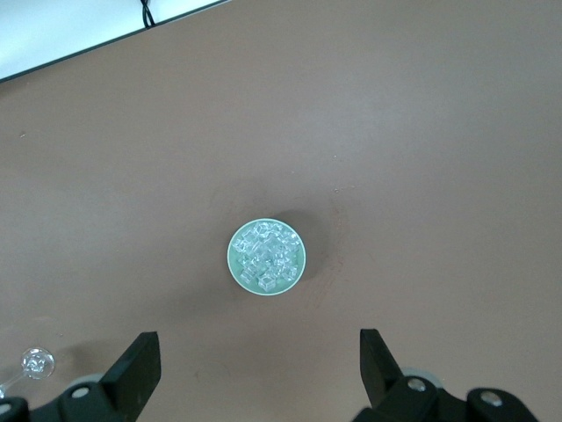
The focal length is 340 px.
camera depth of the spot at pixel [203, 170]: 62 cm.
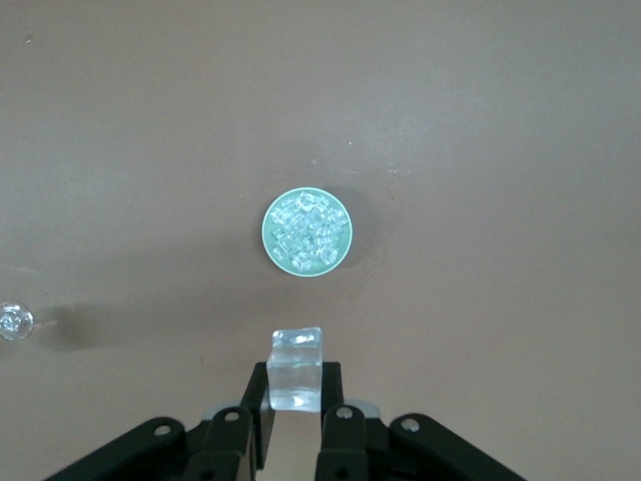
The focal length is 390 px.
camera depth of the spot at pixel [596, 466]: 70 cm.
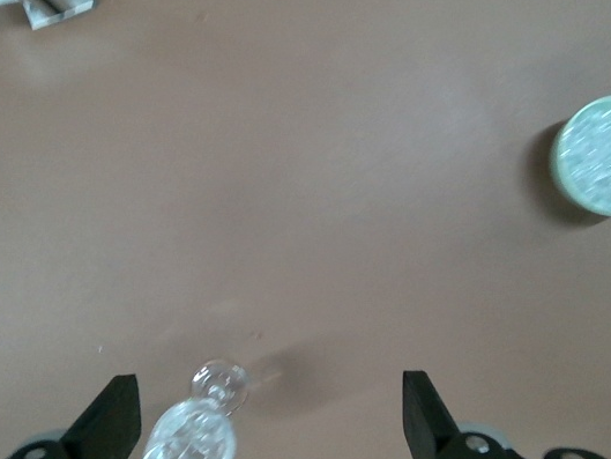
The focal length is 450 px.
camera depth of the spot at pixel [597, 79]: 56 cm.
